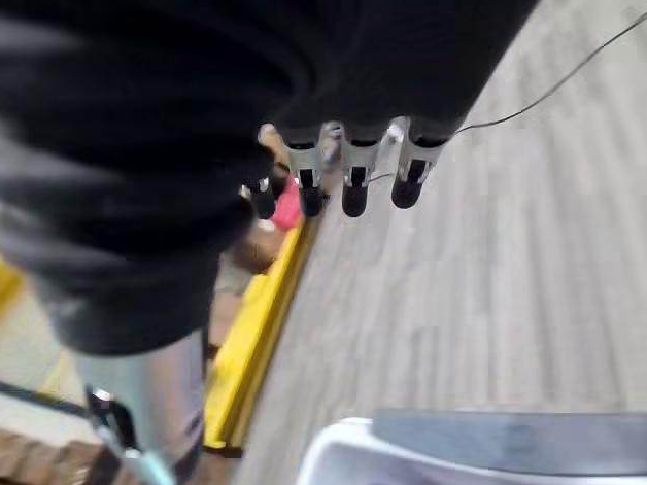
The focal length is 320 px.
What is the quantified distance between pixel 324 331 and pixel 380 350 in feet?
1.404

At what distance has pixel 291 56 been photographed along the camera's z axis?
5.6 centimetres

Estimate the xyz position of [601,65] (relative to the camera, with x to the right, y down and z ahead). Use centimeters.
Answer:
(71.7, -45.7, 89.2)

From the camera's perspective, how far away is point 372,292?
1.295 metres

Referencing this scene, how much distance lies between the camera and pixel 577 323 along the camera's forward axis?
2.170ft

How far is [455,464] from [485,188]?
0.977 meters

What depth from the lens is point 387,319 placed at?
3.743ft

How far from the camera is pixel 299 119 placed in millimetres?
99

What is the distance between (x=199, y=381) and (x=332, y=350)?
1.339 metres

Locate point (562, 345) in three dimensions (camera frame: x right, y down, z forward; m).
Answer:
(0.475, 0.207, 0.663)

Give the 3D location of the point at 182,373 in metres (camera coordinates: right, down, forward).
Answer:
(-0.031, 0.029, 0.069)

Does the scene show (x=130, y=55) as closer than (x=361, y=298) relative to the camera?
Yes

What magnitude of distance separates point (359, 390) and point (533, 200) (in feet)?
2.544

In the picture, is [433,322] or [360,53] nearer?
[360,53]

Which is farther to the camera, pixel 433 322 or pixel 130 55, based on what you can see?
pixel 433 322

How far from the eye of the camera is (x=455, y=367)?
0.836 m

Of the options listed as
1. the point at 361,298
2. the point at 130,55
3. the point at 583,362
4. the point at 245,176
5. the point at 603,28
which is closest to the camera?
the point at 130,55

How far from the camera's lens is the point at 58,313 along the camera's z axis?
51 millimetres

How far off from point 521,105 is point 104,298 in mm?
1291

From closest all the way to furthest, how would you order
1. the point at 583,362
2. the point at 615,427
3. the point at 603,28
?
the point at 615,427 → the point at 583,362 → the point at 603,28

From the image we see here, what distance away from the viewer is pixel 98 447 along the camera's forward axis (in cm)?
122.5

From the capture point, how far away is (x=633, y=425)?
0.536 feet

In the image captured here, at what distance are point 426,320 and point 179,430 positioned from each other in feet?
3.230
